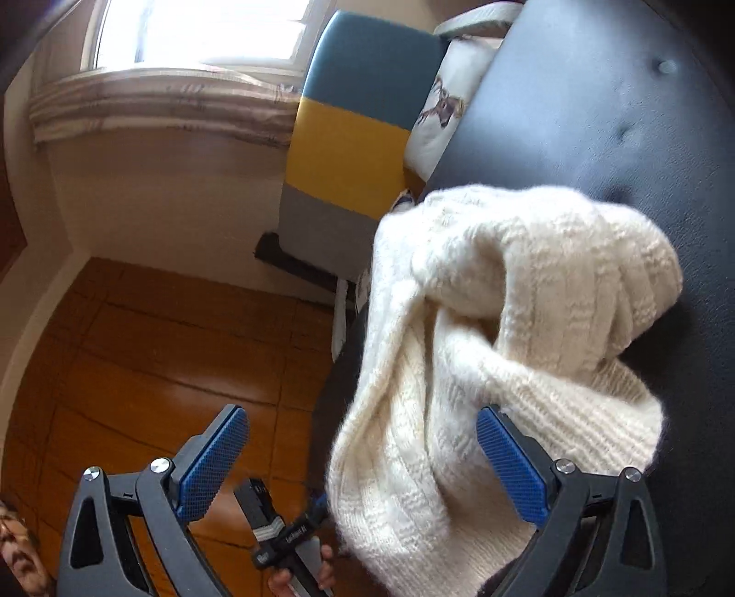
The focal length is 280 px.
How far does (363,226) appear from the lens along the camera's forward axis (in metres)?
1.100

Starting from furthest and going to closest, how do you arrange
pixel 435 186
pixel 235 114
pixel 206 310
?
1. pixel 206 310
2. pixel 235 114
3. pixel 435 186

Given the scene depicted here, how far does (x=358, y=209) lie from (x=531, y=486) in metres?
1.094

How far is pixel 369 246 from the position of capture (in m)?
1.166

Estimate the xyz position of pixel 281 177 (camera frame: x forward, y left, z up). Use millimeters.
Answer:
(1203, 387, 683)

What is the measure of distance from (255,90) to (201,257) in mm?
1118

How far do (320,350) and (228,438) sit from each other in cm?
162.9

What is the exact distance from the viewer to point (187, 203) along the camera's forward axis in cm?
126.3

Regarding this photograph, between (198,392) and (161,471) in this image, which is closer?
(161,471)

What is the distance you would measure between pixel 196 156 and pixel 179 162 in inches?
4.42

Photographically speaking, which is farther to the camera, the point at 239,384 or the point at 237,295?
the point at 237,295

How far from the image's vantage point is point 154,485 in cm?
5.1

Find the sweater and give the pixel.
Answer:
(506, 331)

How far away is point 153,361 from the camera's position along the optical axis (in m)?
1.284

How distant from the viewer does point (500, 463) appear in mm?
85

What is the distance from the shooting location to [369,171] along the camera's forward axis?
915 mm

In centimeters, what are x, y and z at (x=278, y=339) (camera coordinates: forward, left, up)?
(164.3, 50.0, -12.2)

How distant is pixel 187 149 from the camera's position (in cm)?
101.9
